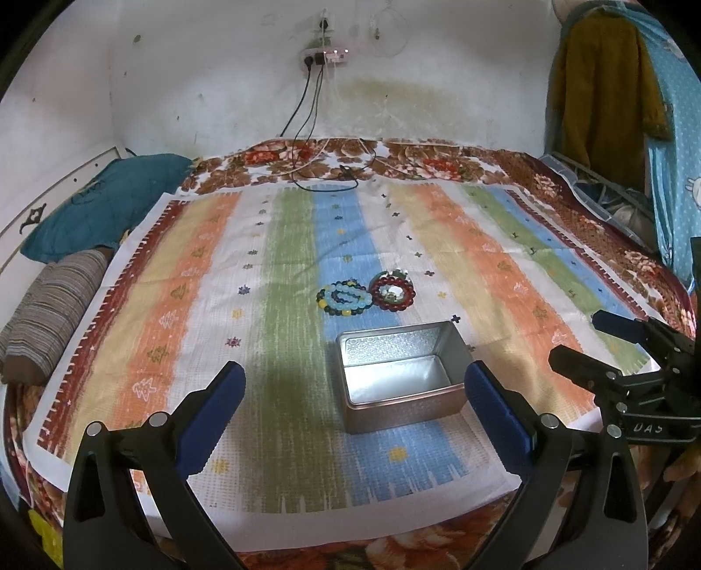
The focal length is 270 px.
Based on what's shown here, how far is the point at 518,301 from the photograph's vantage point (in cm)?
43.6

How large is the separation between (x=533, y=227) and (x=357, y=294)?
2.071ft

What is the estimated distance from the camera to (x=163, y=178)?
700mm

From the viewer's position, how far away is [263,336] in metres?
0.357

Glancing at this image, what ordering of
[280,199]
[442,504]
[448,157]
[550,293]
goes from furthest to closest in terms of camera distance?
[448,157]
[280,199]
[550,293]
[442,504]

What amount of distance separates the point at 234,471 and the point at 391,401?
17.9 cm

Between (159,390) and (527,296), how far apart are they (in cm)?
63.2

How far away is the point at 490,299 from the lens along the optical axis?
435 millimetres

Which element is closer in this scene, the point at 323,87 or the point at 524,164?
the point at 323,87

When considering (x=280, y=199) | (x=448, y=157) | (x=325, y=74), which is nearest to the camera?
(x=280, y=199)

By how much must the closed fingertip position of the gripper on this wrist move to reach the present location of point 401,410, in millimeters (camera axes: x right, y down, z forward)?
(46, 84, 113)

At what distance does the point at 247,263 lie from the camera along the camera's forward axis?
48.8 cm

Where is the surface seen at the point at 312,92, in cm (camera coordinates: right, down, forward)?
(-16.6, -76.3, 83.3)

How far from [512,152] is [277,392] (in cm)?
137.8

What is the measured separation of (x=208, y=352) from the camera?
0.327 m

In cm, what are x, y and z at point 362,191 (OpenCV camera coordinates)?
(2.0, -28.2, 74.4)

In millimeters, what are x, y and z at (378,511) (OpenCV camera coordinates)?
(21, 204, 185)

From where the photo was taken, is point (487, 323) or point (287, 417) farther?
point (487, 323)

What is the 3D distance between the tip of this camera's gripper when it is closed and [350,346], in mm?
174

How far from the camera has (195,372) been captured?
0.980 ft

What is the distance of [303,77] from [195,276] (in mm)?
864

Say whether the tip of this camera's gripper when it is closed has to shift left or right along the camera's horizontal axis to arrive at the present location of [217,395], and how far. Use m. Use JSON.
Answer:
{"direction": "left", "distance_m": 0.051}

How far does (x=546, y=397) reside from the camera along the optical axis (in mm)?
276

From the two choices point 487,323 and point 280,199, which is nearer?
point 487,323

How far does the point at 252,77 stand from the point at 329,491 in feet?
3.954

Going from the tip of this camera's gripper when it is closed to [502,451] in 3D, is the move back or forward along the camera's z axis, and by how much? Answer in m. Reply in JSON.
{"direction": "back", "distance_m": 0.062}

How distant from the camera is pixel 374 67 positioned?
2.588 ft
